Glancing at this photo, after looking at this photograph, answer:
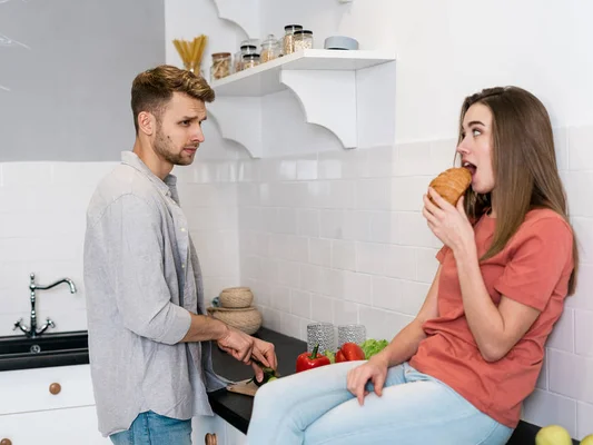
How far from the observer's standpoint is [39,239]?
339 cm

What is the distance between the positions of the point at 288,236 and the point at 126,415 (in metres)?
1.33

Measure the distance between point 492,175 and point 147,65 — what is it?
2.03 meters

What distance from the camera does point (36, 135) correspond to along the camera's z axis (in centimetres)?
338

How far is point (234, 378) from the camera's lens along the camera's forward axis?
2621 mm

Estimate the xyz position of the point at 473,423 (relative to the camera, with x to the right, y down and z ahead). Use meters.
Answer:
(0.38, 0.43, 1.78)

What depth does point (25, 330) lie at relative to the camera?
3.34 meters

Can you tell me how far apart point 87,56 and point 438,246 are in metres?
1.83

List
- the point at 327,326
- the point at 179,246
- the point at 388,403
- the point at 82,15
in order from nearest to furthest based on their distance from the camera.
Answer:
the point at 388,403 < the point at 179,246 < the point at 327,326 < the point at 82,15

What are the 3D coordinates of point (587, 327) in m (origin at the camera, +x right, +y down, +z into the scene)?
(0.66, 0.24, 1.87)

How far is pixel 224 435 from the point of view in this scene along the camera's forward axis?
2.41 metres

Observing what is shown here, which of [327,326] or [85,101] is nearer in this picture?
[327,326]

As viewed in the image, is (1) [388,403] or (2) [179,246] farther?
(2) [179,246]

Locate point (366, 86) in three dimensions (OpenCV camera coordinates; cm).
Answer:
(23, -45, 272)

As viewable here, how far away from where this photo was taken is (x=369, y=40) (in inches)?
107

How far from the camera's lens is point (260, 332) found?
3.40 meters

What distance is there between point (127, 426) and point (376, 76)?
1.34 meters

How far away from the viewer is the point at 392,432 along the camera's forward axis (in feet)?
5.83

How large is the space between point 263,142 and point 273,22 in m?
0.49

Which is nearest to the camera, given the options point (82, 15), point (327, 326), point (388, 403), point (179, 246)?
point (388, 403)

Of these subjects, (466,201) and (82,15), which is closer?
(466,201)

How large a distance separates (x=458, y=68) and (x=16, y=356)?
6.07 feet

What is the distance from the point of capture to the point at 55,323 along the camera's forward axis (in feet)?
11.2
